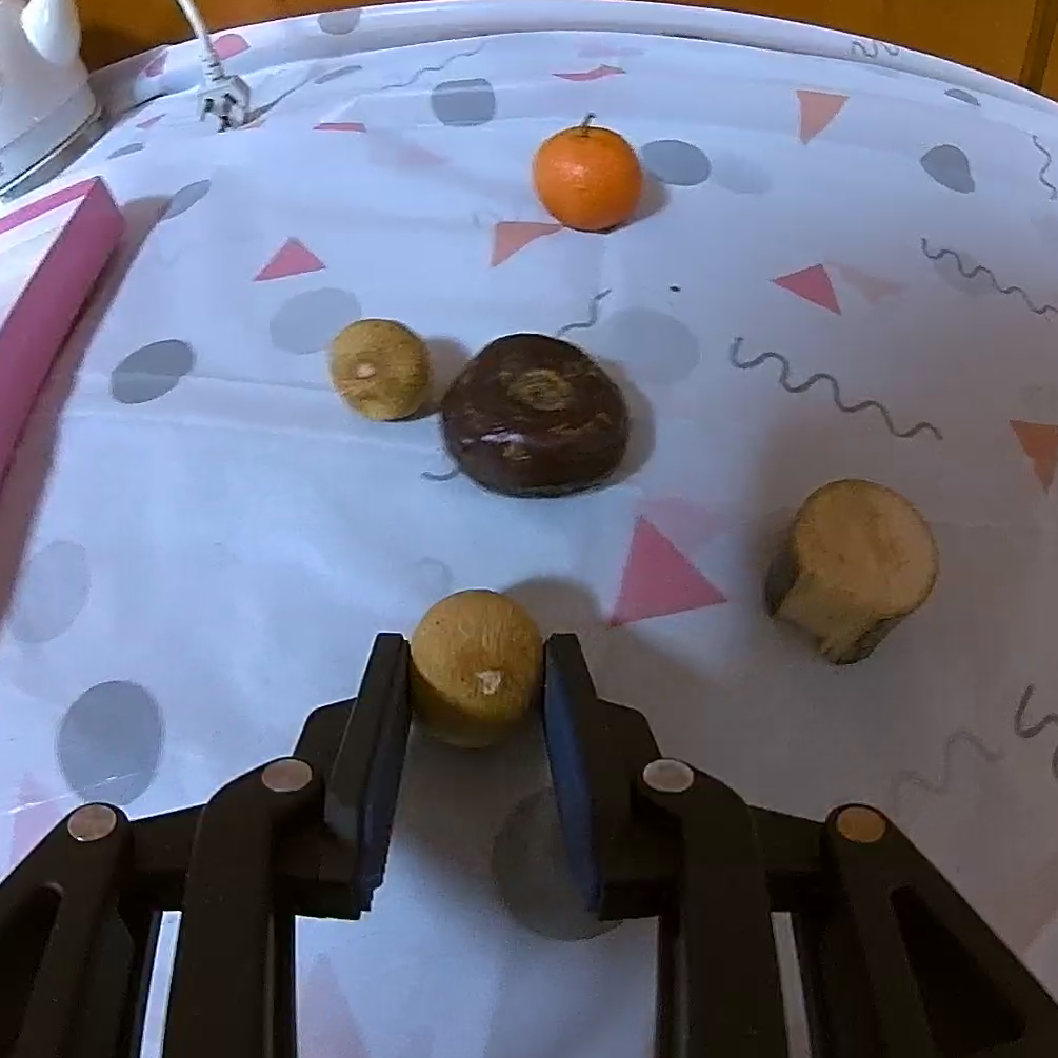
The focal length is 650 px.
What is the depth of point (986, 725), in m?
0.105
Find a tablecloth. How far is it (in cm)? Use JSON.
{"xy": [911, 693], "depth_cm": 11.4}
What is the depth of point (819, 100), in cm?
22.3
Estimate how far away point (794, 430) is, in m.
0.159
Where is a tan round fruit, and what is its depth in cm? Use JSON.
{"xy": [474, 666], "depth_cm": 11.0}
